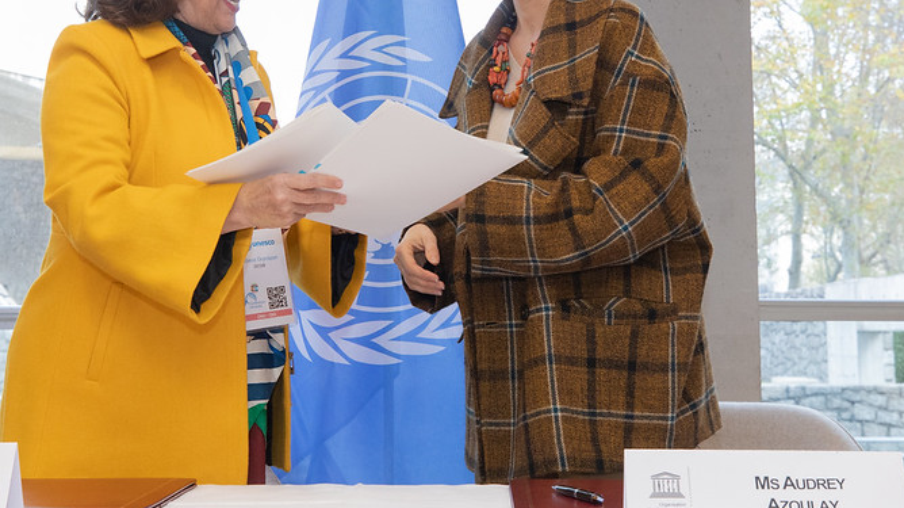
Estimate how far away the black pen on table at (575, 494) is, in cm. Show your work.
Edges: (551, 487), (604, 500)
Real span ≈ 7.0 cm
Span in the image = √((604 - 551)² + (500 - 487)²) = 55 px
Focal length ≈ 950 px
Distance = focal length × real span / span in the image = 950 × 7.0 / 55 = 120.9 cm
